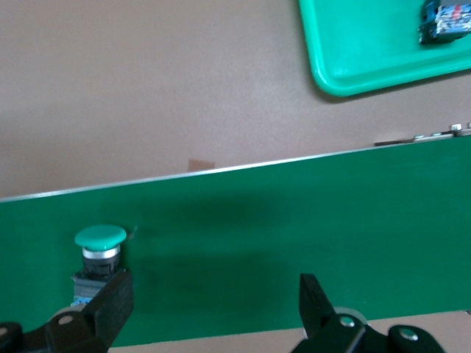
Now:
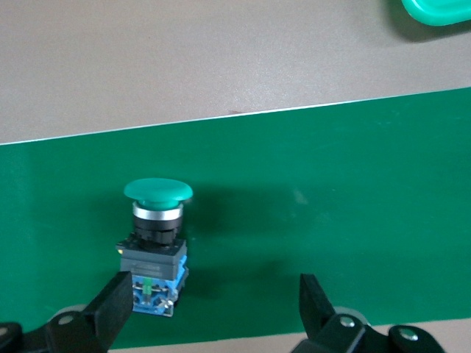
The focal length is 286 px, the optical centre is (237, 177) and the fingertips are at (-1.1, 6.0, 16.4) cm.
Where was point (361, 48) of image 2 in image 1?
[291, 109]
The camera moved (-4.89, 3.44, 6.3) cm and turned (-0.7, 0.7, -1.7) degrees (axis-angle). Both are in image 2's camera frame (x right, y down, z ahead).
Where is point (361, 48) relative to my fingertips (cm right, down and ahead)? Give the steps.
Match in image 1: (291, 109)
Lens distortion: small
Corrected for the turn = (291, 109) rotated by (0.7, -0.7, 1.7) degrees = (290, 107)
Parallax in x = 290 − 361 = -71 px
Pixels from centre = 290 − 237 = 53 px
Depth = (focal length × move right − pixels from centre × move ahead) / parallax = (286 × (-4.89) − 53 × 6.3) / (-71) = (-1398.54 − 333.9) / (-71) = -1732.44 / (-71) = 24.4 cm
Right of the camera ≈ 10.7 cm
Down from the camera ≈ -11.1 cm
Offset = (right, down, depth) − fingertips = (10.7, -11.1, 24.4) − (-1.1, 6.0, 16.4) = (11.8, -17.1, 8.0) cm
Would closing now pinch that exact spot? no
